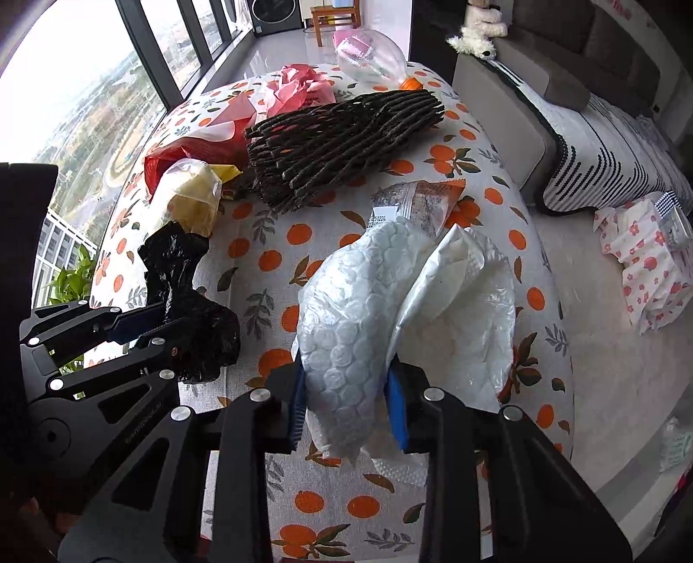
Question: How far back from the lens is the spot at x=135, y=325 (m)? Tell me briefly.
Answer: Looks like 0.124 metres.

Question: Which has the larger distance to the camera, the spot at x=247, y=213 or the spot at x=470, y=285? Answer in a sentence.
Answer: I think the spot at x=247, y=213.

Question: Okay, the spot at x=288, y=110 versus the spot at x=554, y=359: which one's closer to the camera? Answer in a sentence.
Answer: It's the spot at x=554, y=359.

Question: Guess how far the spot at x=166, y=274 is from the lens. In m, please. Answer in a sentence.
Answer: It's 0.146 metres away.

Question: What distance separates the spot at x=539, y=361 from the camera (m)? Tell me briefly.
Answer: Somewhere near 0.166 metres.

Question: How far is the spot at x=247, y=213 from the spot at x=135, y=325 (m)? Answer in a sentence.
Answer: The distance is about 0.144 metres.

